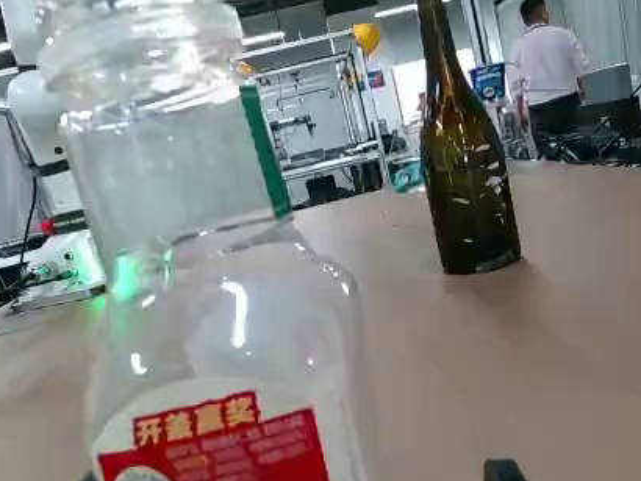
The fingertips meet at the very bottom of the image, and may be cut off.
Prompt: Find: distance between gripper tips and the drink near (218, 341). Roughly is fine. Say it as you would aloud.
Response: Eight centimetres

